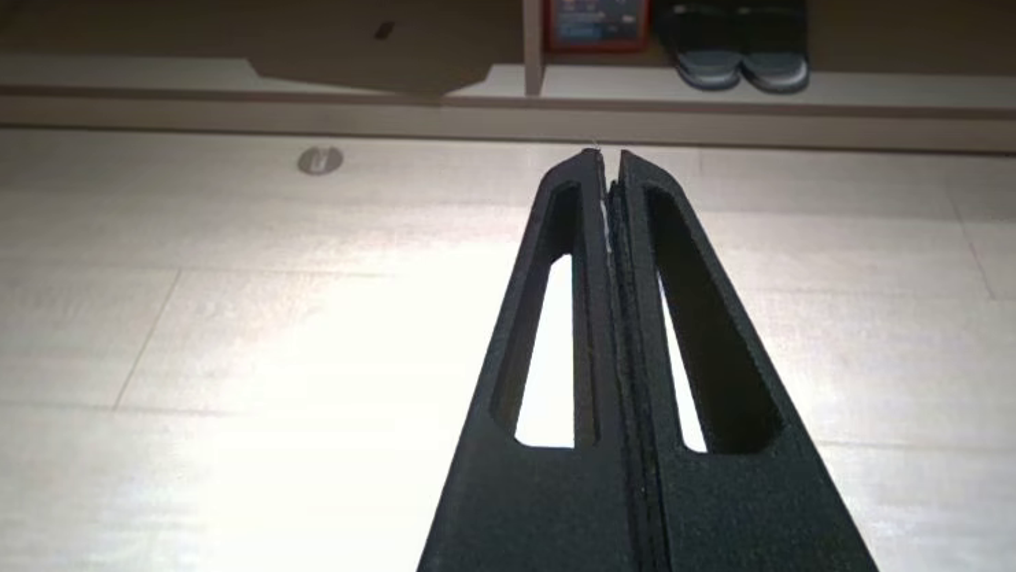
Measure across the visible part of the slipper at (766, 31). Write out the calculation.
Real size ≈ 10.4 cm
Edge pixels: (734, 36), (806, 25)
Apparent size = sqrt((806 - 734)^2 + (36 - 25)^2) = 73 px
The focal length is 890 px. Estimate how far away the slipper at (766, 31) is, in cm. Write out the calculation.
Distance = focal length * real size / apparent size = 890 * 10.4 / 73 = 126.8 cm
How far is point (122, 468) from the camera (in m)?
0.846
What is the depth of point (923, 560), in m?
0.771
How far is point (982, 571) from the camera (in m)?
0.764
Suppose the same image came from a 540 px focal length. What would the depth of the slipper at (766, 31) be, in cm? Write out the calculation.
Distance = focal length * real size / apparent size = 540 * 10.4 / 73 = 76.9 cm
